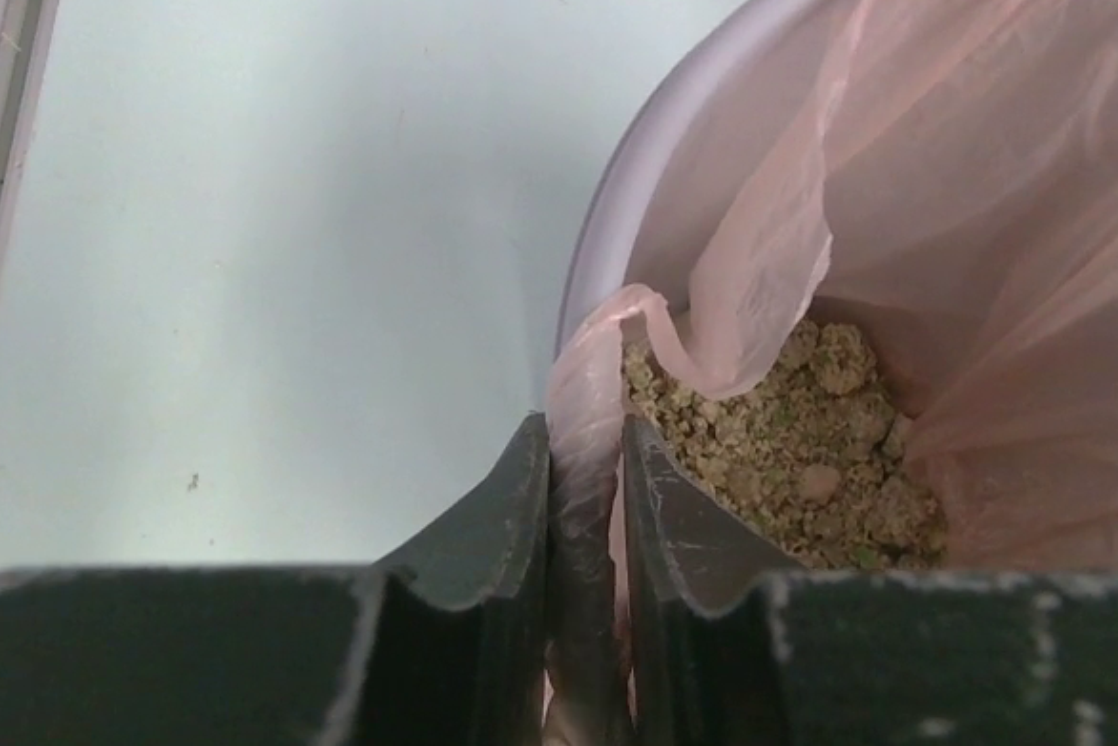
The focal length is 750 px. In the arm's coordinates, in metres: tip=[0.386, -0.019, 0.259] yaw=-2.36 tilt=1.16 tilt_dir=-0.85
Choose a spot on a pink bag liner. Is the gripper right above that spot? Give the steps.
Pink bag liner: at (979, 155)
Where the gripper would land: (592, 421)
Gap right in the image ~ 0.107 m
Gap up in the image ~ 0.077 m
Image right, in the arm's axes = (cos(yaw), sin(yaw)) = (cos(-2.36), sin(-2.36)) = (-0.710, -0.704)
Image up, in the arm's axes = (-sin(yaw), cos(yaw)) = (0.704, -0.710)
Move = gap right * image right + gap up * image up = 0.107 * (-0.710, -0.704) + 0.077 * (0.704, -0.710) = (-0.022, -0.130) m
New position = tip + move = (0.386, -0.019) + (-0.022, -0.130) = (0.364, -0.149) m
Length of the move = sqrt((-0.022)**2 + (-0.130)**2) = 0.132 m
Lined up (within 0.02 m)? 0.132 >= 0.02, so no
